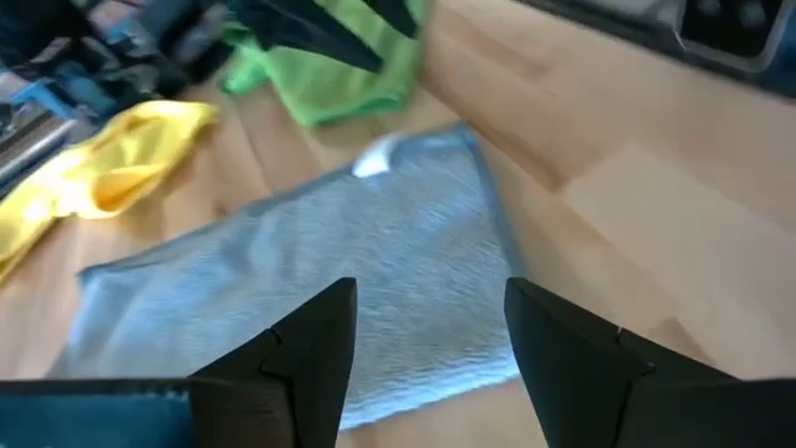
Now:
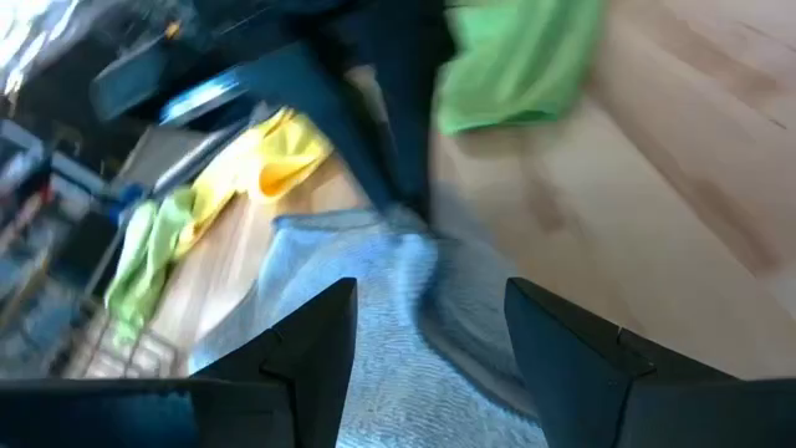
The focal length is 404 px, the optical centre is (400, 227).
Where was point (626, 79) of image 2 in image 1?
[449, 71]
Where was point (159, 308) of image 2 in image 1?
out of view
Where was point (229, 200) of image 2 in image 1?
[48, 228]
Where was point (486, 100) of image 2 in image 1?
[339, 92]
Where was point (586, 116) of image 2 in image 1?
[423, 101]
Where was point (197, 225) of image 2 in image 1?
[2, 261]
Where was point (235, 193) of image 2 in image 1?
[56, 219]
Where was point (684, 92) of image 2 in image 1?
[492, 78]
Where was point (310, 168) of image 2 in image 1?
[159, 177]
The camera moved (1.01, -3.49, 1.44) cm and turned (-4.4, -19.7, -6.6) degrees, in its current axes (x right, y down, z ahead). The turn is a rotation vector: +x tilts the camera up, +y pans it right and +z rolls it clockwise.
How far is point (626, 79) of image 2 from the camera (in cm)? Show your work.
Same point in image 1: (449, 71)
Lens distortion: small
With the camera's turn undone = (449, 71) rotated by (4.4, 19.7, 6.6) degrees = (631, 29)
Disparity in y = 29 - 79 = -50 px
Pixels from centre = 29 - 227 = -198 px
Depth = (focal length * move down - pixels from centre * move ahead) / disparity = (404 * (-3.49) - (-198) * 1.44) / (-50) = (-1409.96 - (-285.12)) / (-50) = -1124.84 / (-50) = 22.5 cm
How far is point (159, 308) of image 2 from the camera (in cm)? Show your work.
Same point in image 1: out of view, so can't triangulate
Depth: about 43.1 cm
